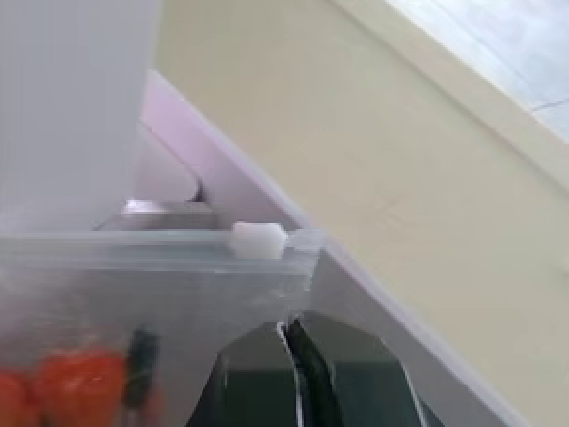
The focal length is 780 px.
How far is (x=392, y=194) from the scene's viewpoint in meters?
0.469

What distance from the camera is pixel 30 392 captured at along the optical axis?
0.190 m

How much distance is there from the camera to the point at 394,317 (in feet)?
0.675

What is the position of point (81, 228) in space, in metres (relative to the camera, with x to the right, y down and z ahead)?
(-0.051, 0.004, 0.193)

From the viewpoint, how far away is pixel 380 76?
55.8cm

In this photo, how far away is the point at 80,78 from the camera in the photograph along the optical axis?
154 mm

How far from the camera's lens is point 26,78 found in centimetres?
14.3

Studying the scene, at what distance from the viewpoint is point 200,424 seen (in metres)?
0.071

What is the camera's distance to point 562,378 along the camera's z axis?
0.409 metres

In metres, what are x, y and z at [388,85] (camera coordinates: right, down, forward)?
(0.070, -0.086, 0.551)

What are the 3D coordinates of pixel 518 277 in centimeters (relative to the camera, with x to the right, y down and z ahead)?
(13.4, 3.7, 45.6)

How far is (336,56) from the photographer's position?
1.825 ft
